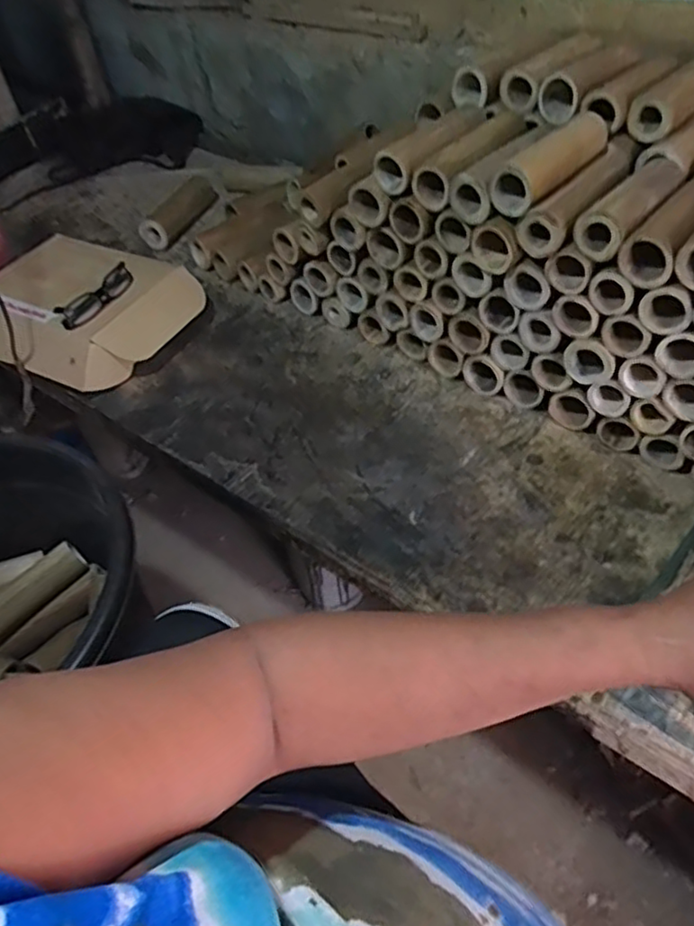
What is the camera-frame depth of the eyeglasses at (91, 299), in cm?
92.7
